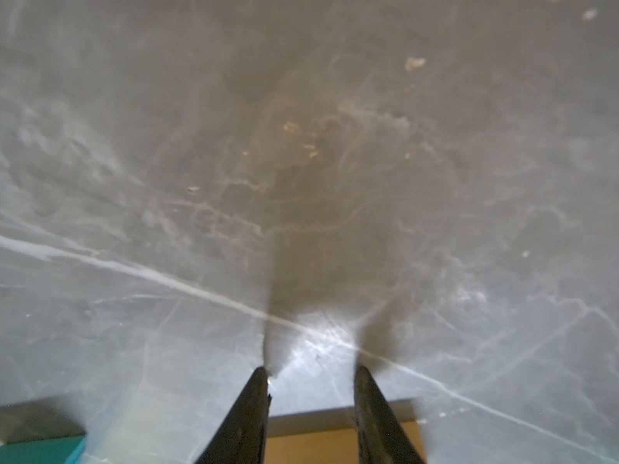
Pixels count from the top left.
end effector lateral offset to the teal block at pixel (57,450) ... left: 11 centimeters
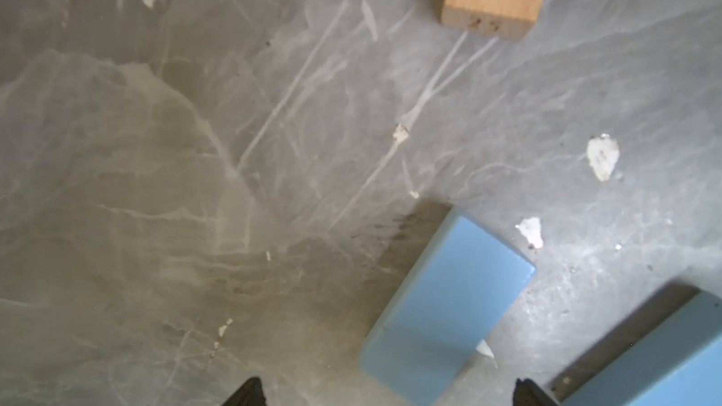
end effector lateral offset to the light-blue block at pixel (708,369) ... right: 10 centimeters
